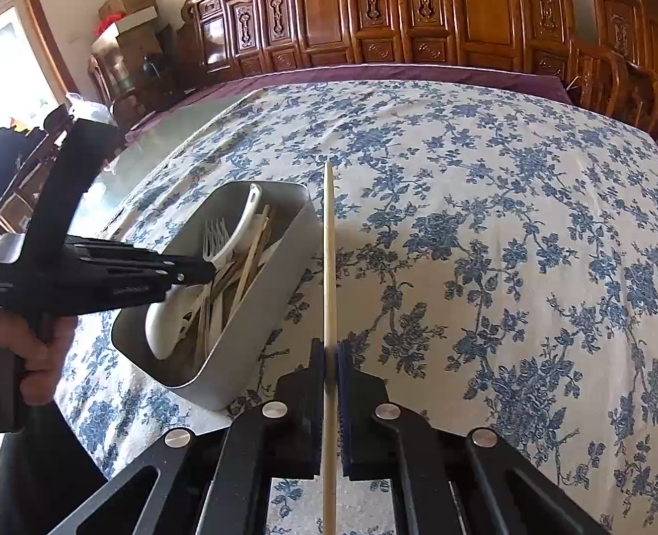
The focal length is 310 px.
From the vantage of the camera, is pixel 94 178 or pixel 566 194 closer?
pixel 94 178

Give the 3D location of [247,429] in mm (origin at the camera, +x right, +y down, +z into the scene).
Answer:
(-21, 41, 69)

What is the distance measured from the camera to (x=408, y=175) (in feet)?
1.132

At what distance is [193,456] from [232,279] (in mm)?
235

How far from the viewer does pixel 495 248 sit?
9.96 inches

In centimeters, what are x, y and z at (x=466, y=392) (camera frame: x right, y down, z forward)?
(9.4, 8.5, 18.4)

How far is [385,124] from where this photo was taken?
440 mm

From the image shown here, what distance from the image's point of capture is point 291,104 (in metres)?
0.587

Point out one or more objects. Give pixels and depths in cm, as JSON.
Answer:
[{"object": "slim wooden chopstick", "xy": [330, 256], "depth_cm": 15.9}, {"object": "metal utensil tray", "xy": [251, 337], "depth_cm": 22.2}]

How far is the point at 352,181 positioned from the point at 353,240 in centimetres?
9.7

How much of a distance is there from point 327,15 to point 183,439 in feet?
4.954

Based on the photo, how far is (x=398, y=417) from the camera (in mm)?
75

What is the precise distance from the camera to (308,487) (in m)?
0.165

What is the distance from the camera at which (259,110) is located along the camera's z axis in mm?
610

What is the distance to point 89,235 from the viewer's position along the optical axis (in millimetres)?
464

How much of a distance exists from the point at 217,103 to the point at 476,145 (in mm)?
725

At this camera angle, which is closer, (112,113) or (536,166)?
(536,166)

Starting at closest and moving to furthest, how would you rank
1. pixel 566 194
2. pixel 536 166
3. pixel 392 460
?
pixel 392 460 < pixel 566 194 < pixel 536 166
